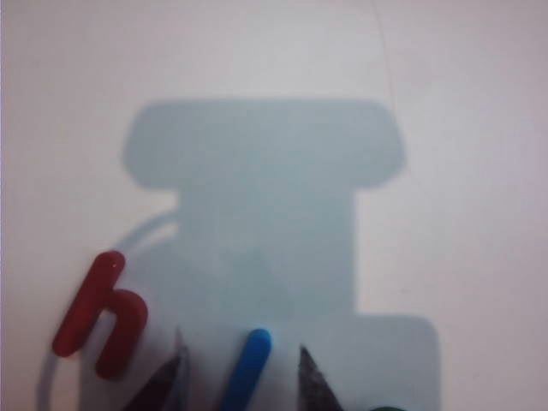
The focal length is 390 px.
Q: Quick one: depth of the blue bar at [247, 369]? [cm] Format: JSON
A: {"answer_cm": 10.8}
Q: The surface at [521, 132] is how far from the camera? [cm] Format: JSON
A: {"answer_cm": 11.4}
Q: Work out how far the surface at [434, 354] is from the camera's viewpoint. [cm] Format: JSON
A: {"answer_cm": 11.0}
Q: Estimate the true distance between the surface at [142, 224] and the surface at [434, 354]. [cm] Format: JSON
A: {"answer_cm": 9.0}
Q: Distance between the blue bar at [247, 369] and the surface at [321, 86] please
[cm] Format: JSON
A: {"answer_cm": 8.3}
Q: Tell me the distance between the camera and the surface at [397, 199]. [cm] Format: JSON
A: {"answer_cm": 11.2}
